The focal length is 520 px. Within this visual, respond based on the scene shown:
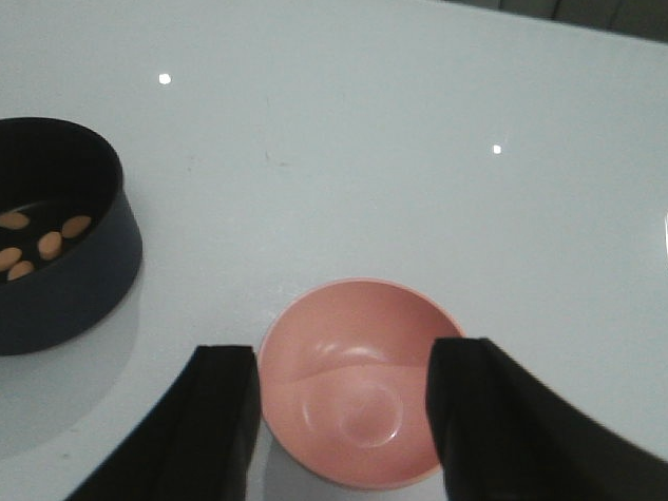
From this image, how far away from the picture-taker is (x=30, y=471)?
32.3cm

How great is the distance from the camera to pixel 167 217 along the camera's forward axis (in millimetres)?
462

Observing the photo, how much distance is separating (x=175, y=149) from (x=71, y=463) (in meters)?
0.304

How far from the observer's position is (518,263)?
1.437ft

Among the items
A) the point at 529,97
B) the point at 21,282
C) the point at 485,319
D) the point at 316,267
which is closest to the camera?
the point at 21,282

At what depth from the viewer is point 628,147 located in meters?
0.539

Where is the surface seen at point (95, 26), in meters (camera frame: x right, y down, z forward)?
(-0.308, -0.289, 0.668)

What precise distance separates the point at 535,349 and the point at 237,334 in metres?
0.220

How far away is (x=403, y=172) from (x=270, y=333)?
0.811 feet

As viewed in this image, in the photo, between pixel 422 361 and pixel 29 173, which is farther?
pixel 29 173

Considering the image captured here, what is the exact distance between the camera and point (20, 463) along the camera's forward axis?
0.326 m

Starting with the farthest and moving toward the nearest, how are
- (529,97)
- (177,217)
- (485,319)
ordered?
(529,97), (177,217), (485,319)

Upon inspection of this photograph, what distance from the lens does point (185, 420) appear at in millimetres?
91

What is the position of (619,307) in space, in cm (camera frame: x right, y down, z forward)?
(22.4, 4.4, 41.3)

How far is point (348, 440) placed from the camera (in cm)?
32.8

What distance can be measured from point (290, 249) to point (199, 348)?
12.84 inches

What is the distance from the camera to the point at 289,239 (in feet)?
1.470

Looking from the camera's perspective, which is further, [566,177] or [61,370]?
[566,177]

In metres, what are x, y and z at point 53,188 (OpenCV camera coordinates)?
(-0.241, -0.053, 0.447)

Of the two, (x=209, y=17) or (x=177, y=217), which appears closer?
(x=177, y=217)

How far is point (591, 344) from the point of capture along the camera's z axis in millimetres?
391

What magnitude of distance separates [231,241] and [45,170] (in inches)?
6.38

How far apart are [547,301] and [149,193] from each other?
358mm
